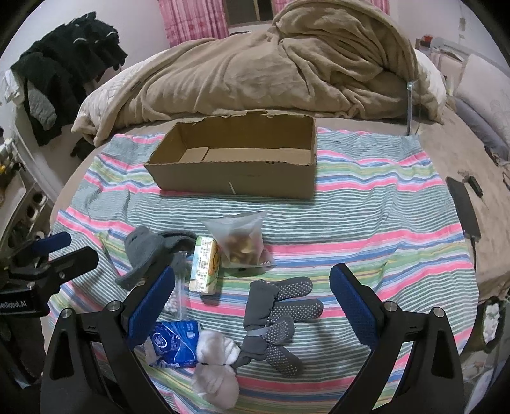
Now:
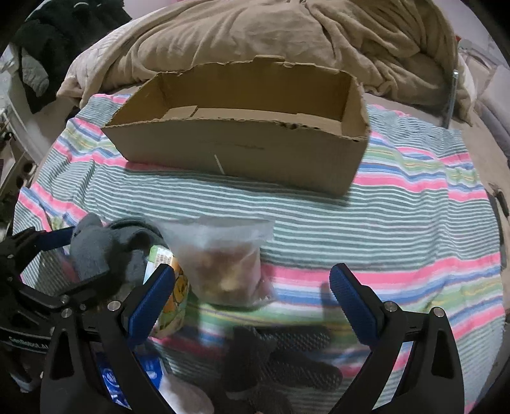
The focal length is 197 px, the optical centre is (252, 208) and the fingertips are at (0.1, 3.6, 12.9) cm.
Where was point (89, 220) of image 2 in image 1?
[141, 230]
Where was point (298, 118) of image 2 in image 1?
[281, 152]
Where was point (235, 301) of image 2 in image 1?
[250, 263]
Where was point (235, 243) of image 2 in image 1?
[248, 223]
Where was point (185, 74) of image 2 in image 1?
[198, 123]
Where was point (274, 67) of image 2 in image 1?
[262, 117]
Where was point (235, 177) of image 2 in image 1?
[242, 195]
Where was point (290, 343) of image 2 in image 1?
[286, 291]
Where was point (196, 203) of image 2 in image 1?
[219, 211]
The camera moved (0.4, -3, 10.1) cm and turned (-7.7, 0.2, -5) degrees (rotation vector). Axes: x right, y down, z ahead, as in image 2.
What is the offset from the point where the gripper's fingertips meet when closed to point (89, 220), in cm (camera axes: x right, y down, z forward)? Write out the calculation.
Match in image 1: (141, 230)
Lens distortion: too large to triangulate
Depth by eye ≈ 14.2 cm
Right of the camera ≈ -15.8 cm
Down from the camera ≈ 1.2 cm
From the fingertips = (right, down, depth) - fingertips = (-15.8, 1.2, 14.2) - (0.1, 3.6, 12.9) = (-15.9, -2.4, 1.3) cm
Would the fingertips close on that exact spot? no
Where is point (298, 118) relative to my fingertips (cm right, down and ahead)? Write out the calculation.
Match in image 1: (281, 152)
Lens distortion: too large to triangulate
Depth by eye ≈ 21.0 cm
Right of the camera ≈ 5.5 cm
Down from the camera ≈ -10.7 cm
From the fingertips = (right, down, depth) - fingertips = (5.5, -10.7, 21.0) - (0.1, 3.6, 12.9) = (5.4, -14.3, 8.1) cm
Would the fingertips close on that exact spot? no
